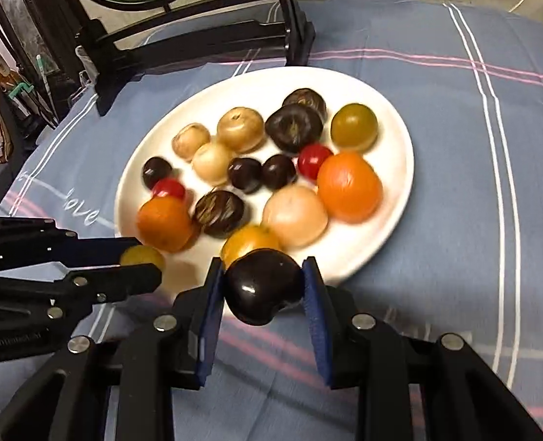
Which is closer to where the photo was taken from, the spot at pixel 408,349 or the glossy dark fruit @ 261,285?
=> The spot at pixel 408,349.
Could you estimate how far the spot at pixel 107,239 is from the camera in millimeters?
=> 167mm.
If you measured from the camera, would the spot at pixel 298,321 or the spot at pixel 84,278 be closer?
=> The spot at pixel 84,278.
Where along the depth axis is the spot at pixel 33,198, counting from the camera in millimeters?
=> 351mm.
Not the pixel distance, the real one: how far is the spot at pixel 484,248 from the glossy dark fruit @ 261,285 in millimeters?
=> 162mm.
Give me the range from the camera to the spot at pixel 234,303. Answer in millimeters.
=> 115mm.
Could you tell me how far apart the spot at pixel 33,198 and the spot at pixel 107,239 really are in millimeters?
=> 321mm.
